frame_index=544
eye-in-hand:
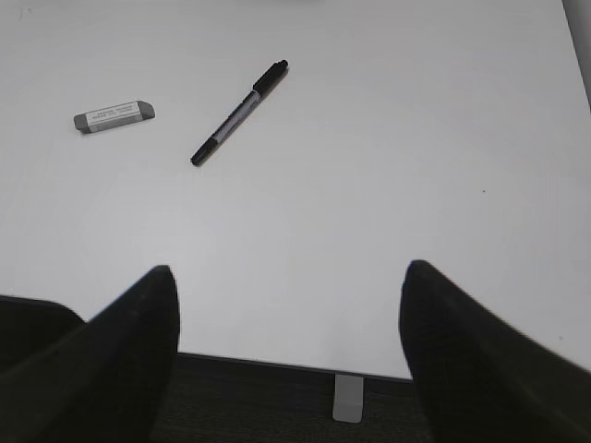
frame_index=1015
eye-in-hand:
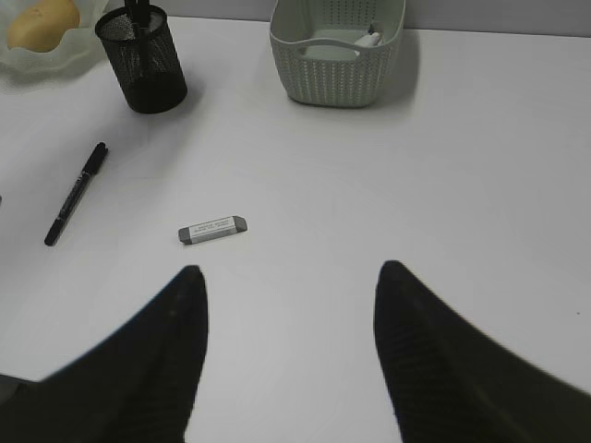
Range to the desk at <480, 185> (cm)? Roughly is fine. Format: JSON {"value_cm": 46}
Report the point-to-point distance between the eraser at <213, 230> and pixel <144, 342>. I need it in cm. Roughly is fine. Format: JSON {"value_cm": 35}
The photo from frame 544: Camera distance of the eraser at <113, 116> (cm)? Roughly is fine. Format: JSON {"value_cm": 39}
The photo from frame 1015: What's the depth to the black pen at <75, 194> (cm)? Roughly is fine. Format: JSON {"value_cm": 48}
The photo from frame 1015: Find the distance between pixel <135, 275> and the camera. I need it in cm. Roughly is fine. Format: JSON {"value_cm": 42}
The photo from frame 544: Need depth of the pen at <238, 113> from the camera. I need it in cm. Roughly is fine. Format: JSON {"value_cm": 40}
